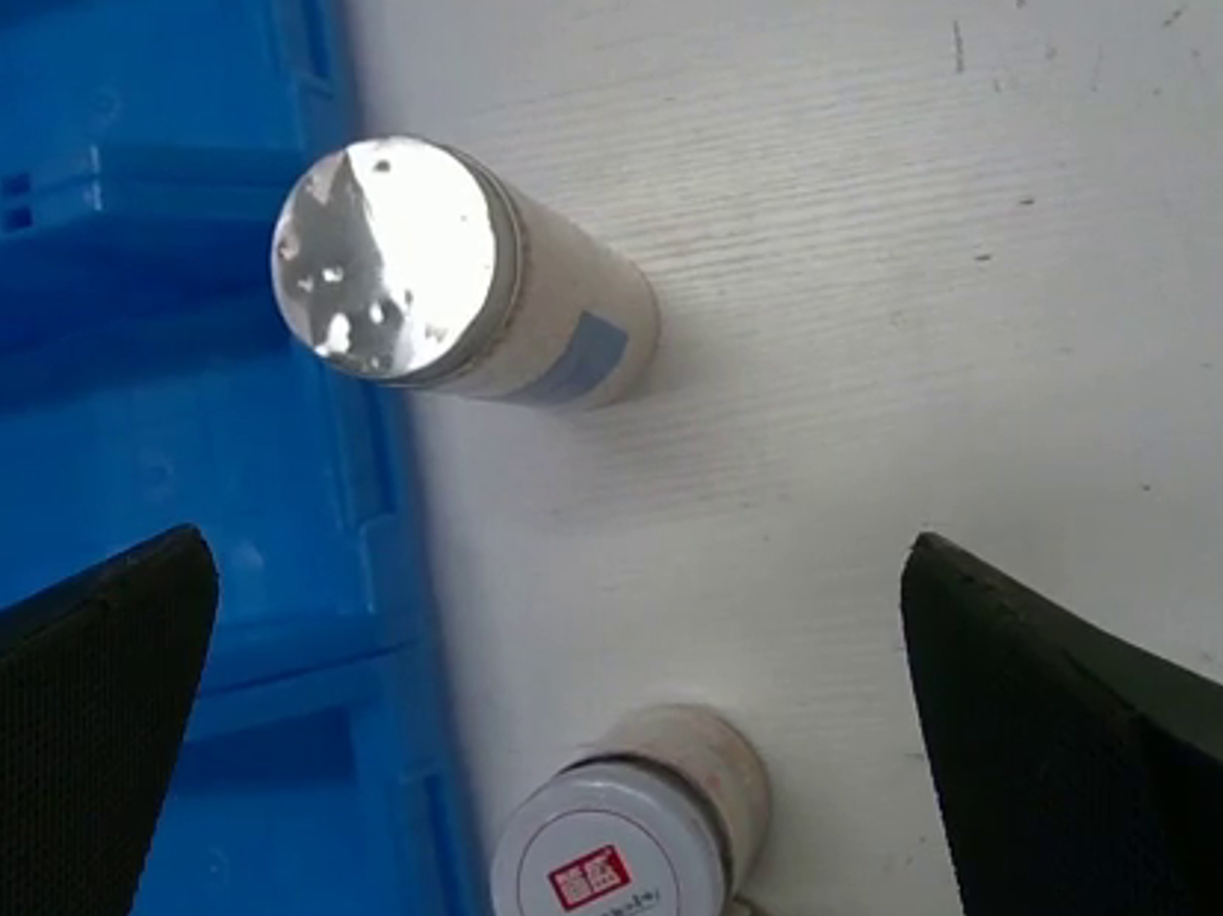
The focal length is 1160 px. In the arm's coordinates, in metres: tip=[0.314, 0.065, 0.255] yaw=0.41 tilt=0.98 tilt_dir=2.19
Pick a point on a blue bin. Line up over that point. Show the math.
Blue bin: pixel (1, 63)
Spot straight below the gripper: (803, 523)
Gap right in the picture ~ -0.329 m
Gap up in the picture ~ 0.187 m
Picture right, in the arm's axes = (cos(yaw), sin(yaw)) = (cos(0.41), sin(0.41)) = (0.917, 0.399)
Picture up, in the arm's axes = (-sin(yaw), cos(yaw)) = (-0.399, 0.917)
Move = gap right * picture right + gap up * picture up = -0.329 * (0.917, 0.399) + 0.187 * (-0.399, 0.917) = (-0.376, 0.040) m
Target = tip + move = (0.314, 0.065) + (-0.376, 0.040) = (-0.062, 0.105) m
Distance to move = sqrt((-0.376)**2 + 0.040**2) = 0.378 m
Lined up to begin with (within 0.02 m)? 0.378 >= 0.02, so no
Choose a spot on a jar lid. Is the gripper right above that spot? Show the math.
Jar lid: pixel (607, 870)
Spot straight below the gripper: (803, 523)
Gap right in the picture ~ -0.040 m
Gap up in the picture ~ -0.089 m
Picture right, in the arm's axes = (cos(yaw), sin(yaw)) = (cos(0.41), sin(0.41)) = (0.917, 0.399)
Picture up, in the arm's axes = (-sin(yaw), cos(yaw)) = (-0.399, 0.917)
Move = gap right * picture right + gap up * picture up = -0.040 * (0.917, 0.399) + (-0.089) * (-0.399, 0.917) = (-0.001, -0.098) m
Target = tip + move = (0.314, 0.065) + (-0.001, -0.098) = (0.313, -0.033) m
Distance to move = sqrt((-0.001)**2 + (-0.098)**2) = 0.098 m
Lined up (within 0.02 m)? 0.098 >= 0.02, so no
